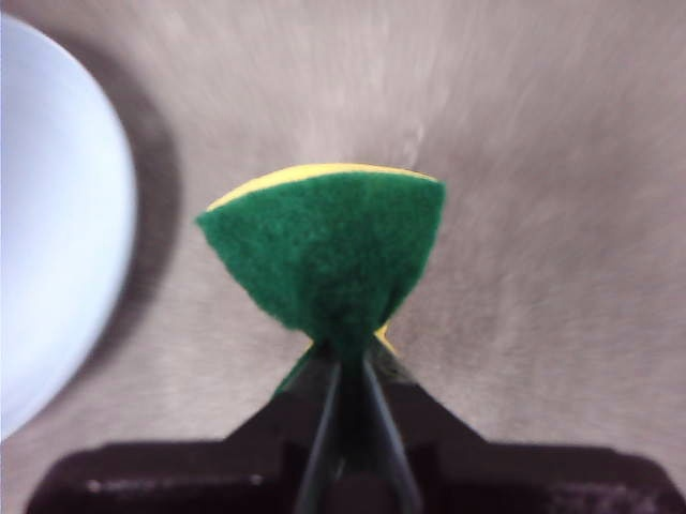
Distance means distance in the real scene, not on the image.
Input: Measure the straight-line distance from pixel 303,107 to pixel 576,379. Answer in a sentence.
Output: The estimated distance from pixel 576,379 to pixel 303,107 is 165 mm.
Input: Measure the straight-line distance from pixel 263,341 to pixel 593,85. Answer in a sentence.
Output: The estimated distance from pixel 593,85 to pixel 263,341 is 186 mm.
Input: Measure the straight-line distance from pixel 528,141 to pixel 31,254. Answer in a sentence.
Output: The estimated distance from pixel 31,254 to pixel 528,141 is 221 mm.
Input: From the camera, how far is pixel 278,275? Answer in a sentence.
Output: From the viewpoint of this photo, pixel 278,275 is 127 mm away.
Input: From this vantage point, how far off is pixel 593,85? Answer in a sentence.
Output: Pixel 593,85 appears at a camera distance of 220 mm.
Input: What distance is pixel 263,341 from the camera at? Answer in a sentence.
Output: The depth of pixel 263,341 is 204 mm.
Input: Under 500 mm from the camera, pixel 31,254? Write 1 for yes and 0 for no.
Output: 1
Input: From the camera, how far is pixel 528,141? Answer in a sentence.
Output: Measured from the camera, pixel 528,141 is 215 mm away.
